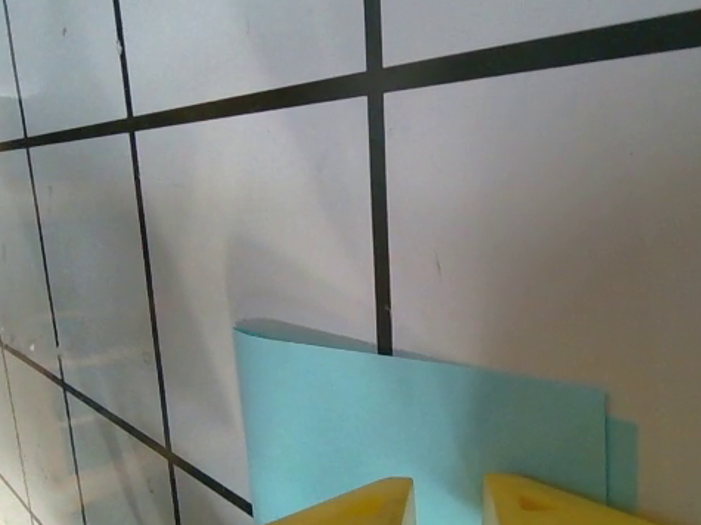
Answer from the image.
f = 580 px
how far forward must the claw go to be level with the paper at [338, 421]
Options: 27 mm | 12 mm
Answer: 27 mm
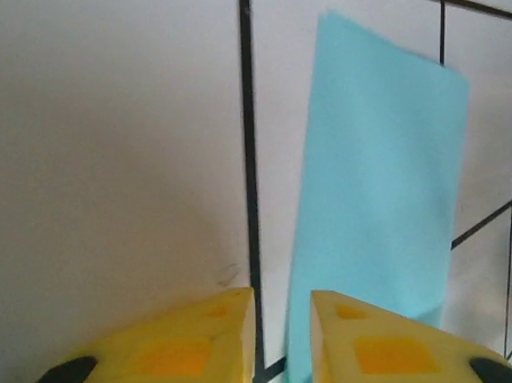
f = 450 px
how far forward must the claw go to be level with the blue paper at [387, 109]
Options: 94 mm | 42 mm | 63 mm | 141 mm
Answer: 63 mm
